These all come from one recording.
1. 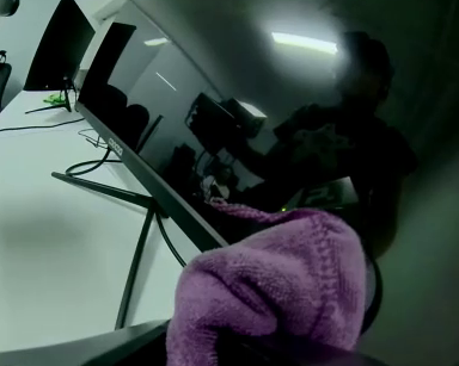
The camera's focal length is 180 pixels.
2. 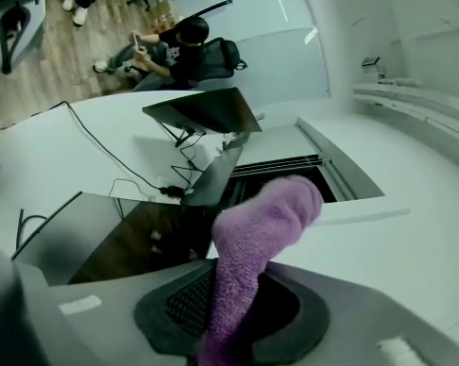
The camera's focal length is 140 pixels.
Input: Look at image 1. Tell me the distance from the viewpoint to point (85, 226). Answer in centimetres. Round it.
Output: 19
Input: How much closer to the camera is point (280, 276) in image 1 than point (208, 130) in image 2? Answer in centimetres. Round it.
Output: 71
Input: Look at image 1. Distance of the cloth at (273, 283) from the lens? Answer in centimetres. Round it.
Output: 7
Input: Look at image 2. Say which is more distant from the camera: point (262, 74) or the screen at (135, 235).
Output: point (262, 74)
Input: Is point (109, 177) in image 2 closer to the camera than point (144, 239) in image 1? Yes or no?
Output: no
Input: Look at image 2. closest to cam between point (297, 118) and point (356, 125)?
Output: point (356, 125)
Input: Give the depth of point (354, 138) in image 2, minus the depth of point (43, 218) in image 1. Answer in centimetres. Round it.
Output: 88
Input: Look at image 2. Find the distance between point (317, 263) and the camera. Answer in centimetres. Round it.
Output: 38
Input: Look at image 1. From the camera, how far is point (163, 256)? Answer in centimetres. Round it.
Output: 21
